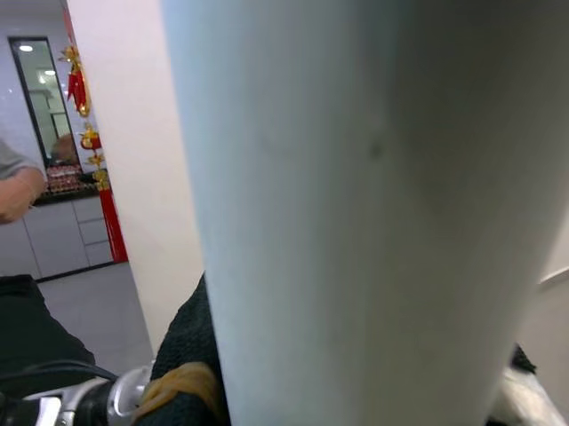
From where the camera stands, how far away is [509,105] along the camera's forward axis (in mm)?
46

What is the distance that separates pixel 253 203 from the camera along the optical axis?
54mm

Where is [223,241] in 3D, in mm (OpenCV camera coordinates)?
(-11, 6, 61)

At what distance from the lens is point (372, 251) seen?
52 millimetres

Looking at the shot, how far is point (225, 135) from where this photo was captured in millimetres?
54

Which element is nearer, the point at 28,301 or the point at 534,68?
the point at 534,68

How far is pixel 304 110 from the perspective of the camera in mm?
48

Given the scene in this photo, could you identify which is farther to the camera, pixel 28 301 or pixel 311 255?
pixel 28 301

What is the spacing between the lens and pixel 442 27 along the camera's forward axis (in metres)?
0.04

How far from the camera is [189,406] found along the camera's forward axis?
0.06 m

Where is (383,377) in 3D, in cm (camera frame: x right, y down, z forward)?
(1.6, 2.9, 6.0)

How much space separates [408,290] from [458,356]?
1.9 cm

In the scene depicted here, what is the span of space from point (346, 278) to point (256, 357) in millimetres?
24

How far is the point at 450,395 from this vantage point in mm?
64

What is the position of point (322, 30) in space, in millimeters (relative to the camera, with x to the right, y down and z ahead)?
(4, -22, 45)

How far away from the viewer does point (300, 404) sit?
2.52 inches

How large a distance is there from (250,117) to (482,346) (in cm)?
5.5

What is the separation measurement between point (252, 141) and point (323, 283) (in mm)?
24

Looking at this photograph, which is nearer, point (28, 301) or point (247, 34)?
point (247, 34)

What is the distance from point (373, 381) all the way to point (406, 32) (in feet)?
0.17
